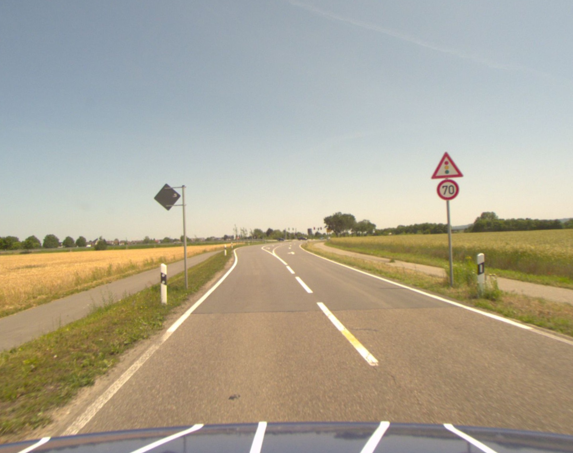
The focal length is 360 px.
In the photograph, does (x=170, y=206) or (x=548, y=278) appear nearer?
(x=170, y=206)

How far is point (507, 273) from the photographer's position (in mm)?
16466

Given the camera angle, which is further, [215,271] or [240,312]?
[215,271]

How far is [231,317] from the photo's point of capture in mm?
7553

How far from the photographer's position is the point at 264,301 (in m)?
9.30

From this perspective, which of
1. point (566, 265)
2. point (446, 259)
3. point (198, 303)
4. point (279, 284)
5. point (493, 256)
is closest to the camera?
point (198, 303)

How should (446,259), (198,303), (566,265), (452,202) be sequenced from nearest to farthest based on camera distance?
(198,303) < (452,202) < (566,265) < (446,259)

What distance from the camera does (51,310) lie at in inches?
469

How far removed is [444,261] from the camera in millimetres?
22444

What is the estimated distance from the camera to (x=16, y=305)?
12776 millimetres

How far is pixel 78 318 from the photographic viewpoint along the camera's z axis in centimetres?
1009

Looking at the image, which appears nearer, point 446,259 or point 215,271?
point 215,271

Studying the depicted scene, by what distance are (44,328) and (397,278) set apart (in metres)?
11.4

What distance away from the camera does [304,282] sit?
13.1m

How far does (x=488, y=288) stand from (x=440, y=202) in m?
2.74

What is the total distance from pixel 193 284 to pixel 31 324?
492 cm

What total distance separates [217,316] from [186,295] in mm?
2939

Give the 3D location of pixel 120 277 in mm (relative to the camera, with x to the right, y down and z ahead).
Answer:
(-10394, 3201, 21678)

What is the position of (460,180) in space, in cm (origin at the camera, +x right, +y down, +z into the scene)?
(470, -124, 1030)

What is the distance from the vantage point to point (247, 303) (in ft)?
29.8

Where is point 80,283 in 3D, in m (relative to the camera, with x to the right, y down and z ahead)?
(-10.68, 2.93, 17.78)

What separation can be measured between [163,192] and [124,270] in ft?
54.0

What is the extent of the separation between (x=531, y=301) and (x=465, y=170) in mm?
3958
